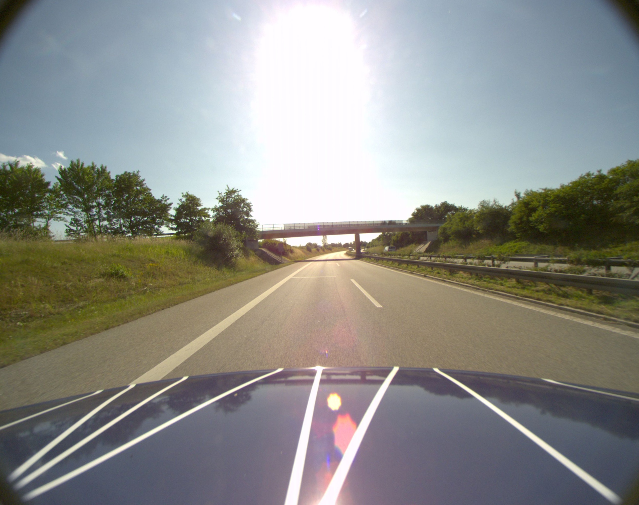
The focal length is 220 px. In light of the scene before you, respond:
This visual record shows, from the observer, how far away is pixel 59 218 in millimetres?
30641

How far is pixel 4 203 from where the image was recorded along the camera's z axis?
25.1m

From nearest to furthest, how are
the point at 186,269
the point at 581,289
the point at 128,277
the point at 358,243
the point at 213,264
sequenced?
1. the point at 581,289
2. the point at 128,277
3. the point at 186,269
4. the point at 213,264
5. the point at 358,243

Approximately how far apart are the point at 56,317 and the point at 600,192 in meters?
36.8

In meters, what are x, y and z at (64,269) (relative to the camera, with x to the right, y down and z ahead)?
(-10.70, 0.60, 9.38)

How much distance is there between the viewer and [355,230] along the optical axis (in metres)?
49.8

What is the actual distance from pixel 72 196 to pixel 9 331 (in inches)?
1308

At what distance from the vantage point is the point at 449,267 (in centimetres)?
1076

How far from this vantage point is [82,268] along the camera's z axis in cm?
996

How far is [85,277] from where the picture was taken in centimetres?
957

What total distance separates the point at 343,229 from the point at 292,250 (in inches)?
685

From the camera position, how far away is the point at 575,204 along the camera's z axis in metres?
22.8

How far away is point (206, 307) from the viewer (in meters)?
7.02

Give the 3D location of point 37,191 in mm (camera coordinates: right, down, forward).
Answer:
(-34687, -7743, 27479)

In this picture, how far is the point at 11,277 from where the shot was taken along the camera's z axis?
759 centimetres

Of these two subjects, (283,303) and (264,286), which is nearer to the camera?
(283,303)

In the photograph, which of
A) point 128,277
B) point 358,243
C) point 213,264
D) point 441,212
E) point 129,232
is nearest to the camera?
point 128,277

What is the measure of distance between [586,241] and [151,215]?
164ft

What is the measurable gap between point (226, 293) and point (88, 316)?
4.26m

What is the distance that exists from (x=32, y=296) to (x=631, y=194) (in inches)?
1421

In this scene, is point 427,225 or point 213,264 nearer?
point 213,264

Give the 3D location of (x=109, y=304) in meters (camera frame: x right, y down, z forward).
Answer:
(-8.25, 1.92, 8.77)

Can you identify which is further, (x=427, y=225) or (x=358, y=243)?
(x=427, y=225)
